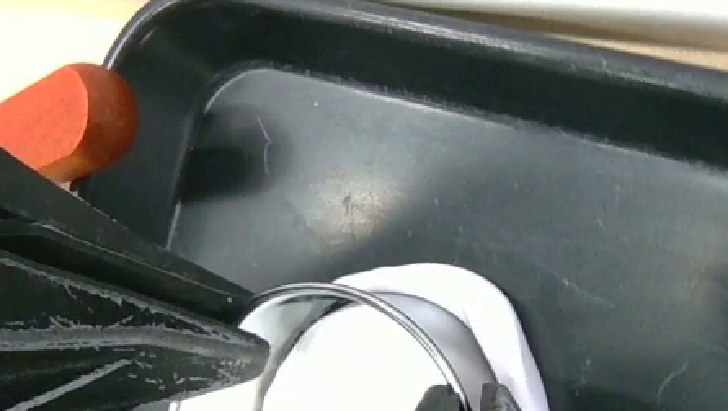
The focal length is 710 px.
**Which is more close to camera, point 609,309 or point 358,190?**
Point 609,309.

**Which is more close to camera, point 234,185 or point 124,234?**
Point 124,234.

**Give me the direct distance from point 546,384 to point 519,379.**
13 millimeters.

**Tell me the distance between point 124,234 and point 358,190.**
66 millimeters.

